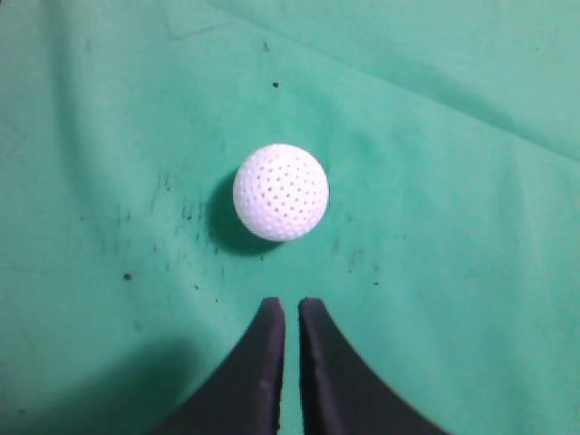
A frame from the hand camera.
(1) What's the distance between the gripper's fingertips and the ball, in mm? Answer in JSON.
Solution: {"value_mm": 61}
